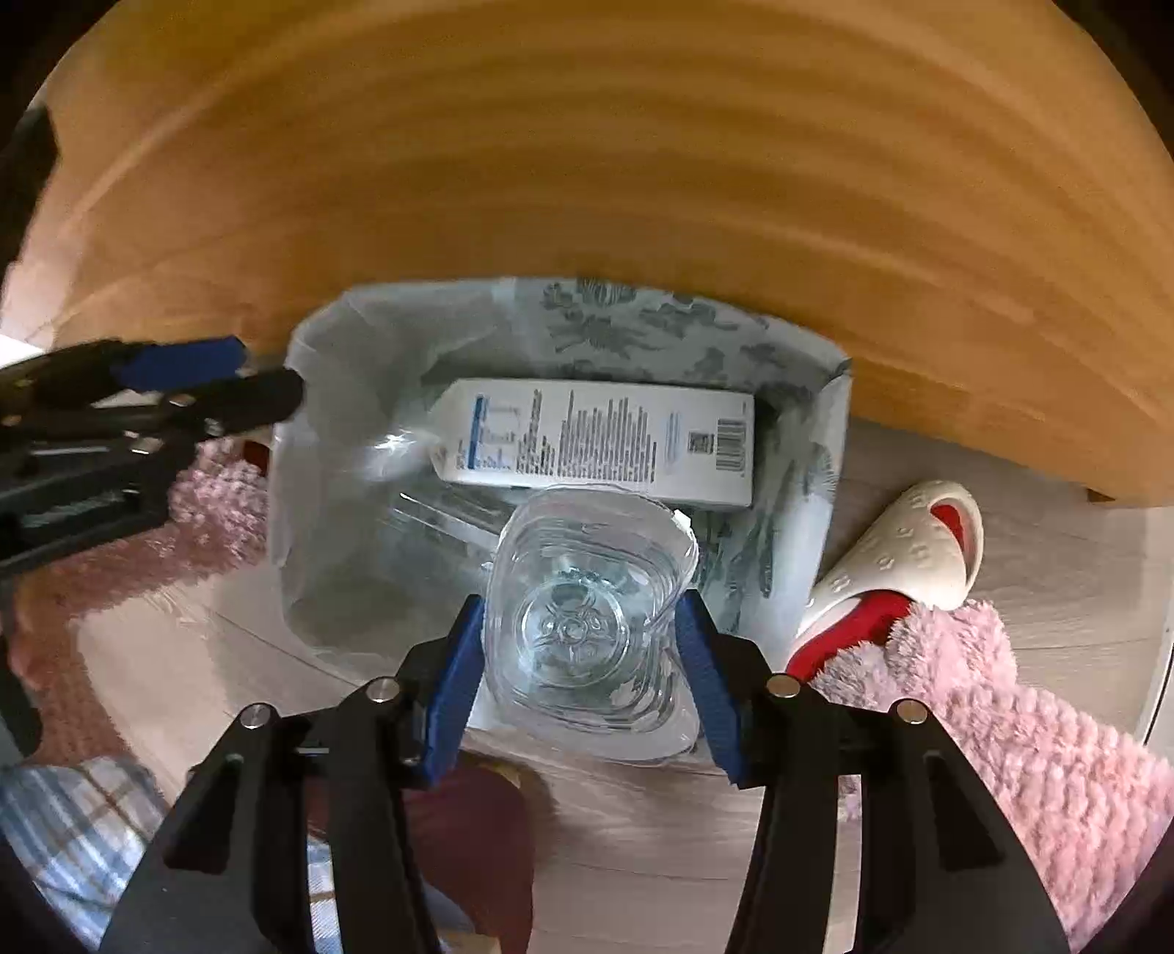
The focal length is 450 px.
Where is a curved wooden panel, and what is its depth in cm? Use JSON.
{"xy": [588, 183], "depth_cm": 10.7}
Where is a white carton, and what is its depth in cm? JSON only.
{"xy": [602, 440], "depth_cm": 26.9}
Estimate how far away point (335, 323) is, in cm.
19.3
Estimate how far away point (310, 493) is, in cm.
21.2
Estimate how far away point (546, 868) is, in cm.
35.3
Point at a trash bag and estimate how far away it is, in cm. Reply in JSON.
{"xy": [351, 470], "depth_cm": 24.2}
